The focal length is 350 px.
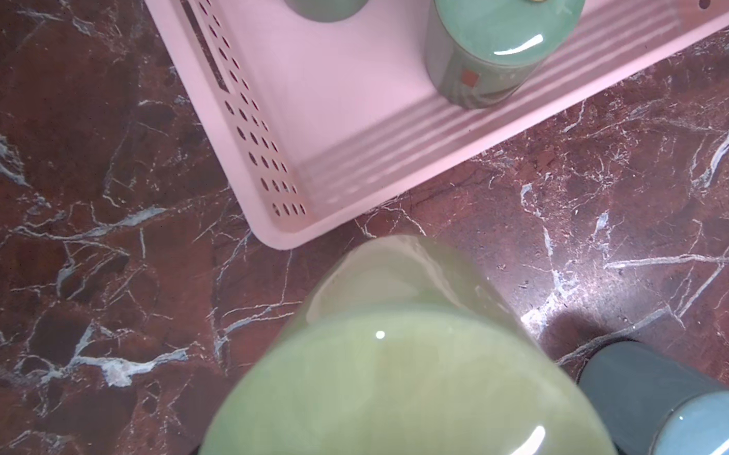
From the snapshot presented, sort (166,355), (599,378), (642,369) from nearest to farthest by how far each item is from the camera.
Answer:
(642,369), (599,378), (166,355)

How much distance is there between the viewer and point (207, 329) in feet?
0.936

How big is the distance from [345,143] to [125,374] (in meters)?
0.238

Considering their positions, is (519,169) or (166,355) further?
(166,355)

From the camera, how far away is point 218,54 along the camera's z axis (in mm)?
226

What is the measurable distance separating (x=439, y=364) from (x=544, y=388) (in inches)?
0.72

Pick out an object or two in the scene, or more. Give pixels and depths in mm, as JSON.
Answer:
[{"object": "yellow-green tea canister", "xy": [407, 398], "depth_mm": 58}, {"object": "blue canister", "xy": [714, 452], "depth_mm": 161}]

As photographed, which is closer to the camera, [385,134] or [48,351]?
[385,134]

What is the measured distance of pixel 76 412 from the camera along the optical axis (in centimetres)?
29.8

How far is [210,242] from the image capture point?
0.927 ft

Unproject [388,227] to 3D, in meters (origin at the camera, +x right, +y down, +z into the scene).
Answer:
(0.020, 0.000, 0.268)

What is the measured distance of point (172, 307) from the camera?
0.287m

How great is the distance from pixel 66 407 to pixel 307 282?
20.8cm

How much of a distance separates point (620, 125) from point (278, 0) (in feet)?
0.903

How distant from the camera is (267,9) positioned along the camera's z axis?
0.268m

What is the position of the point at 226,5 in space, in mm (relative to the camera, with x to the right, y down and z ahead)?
(-101, -155, 271)

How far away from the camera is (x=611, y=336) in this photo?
253 mm

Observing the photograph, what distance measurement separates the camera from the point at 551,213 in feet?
0.835
